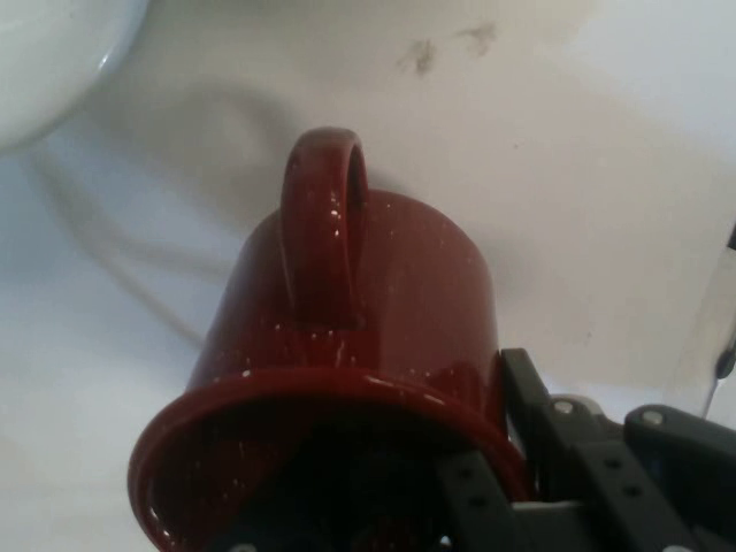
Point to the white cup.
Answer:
(46, 58)

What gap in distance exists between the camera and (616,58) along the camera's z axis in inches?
9.20

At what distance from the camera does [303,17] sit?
0.758 feet

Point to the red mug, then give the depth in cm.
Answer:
(346, 311), 14.1 cm

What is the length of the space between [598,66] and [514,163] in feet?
0.138

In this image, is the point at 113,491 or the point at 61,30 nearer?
the point at 61,30

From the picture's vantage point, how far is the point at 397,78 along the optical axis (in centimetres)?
23.9

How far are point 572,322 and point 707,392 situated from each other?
0.234 ft

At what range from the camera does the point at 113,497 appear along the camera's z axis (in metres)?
0.342

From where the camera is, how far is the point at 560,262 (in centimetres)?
27.0

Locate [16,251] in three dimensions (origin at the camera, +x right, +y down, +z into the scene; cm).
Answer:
(-13.9, -0.9, 27.7)

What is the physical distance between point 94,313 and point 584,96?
0.685 ft

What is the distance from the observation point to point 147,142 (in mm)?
253

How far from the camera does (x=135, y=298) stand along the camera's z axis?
0.286 metres

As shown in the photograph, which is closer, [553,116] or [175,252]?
[553,116]

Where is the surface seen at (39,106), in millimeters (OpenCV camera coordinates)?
(-91, -47, 195)

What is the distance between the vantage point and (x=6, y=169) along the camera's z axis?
0.853 ft

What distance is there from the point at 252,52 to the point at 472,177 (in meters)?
0.089

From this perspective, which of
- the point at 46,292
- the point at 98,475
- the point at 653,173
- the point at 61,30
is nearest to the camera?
the point at 61,30
